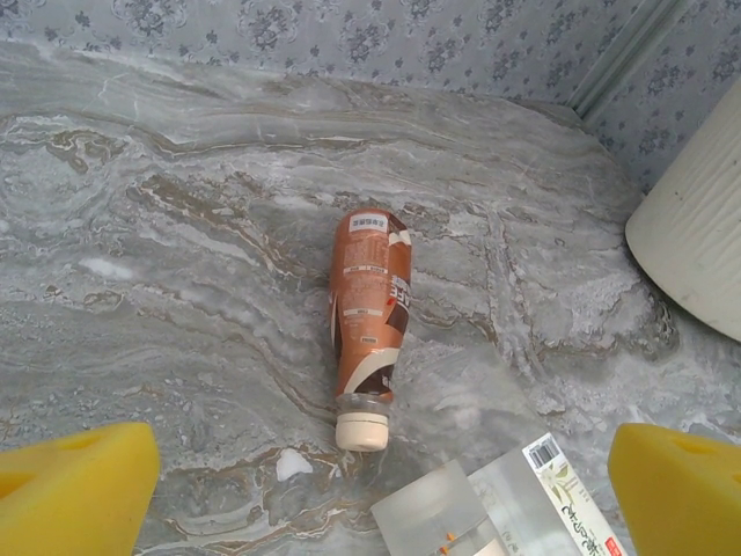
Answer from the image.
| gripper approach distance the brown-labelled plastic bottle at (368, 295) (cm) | 20 |
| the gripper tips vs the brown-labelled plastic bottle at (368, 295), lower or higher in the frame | lower |
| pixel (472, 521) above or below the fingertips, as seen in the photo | below |
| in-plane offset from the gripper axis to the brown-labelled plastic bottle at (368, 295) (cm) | 1 to the left, 7 down |
